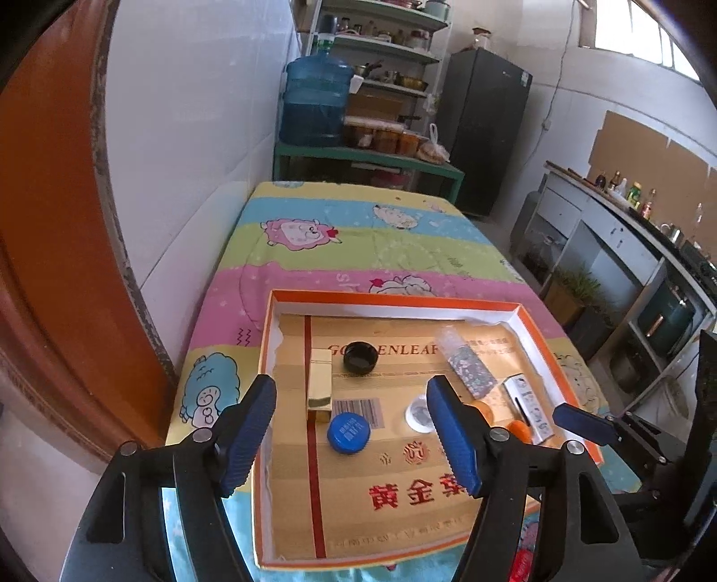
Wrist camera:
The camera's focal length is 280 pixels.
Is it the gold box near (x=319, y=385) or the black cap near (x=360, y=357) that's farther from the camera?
the black cap
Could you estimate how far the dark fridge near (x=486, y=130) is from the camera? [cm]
165.5 cm
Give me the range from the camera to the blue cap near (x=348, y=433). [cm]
17.6 cm
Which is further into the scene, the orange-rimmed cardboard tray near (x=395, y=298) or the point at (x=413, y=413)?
the orange-rimmed cardboard tray near (x=395, y=298)
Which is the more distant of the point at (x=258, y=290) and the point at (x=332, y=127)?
the point at (x=332, y=127)
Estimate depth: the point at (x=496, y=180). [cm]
197.4 cm
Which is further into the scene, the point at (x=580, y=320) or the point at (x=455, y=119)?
the point at (x=455, y=119)
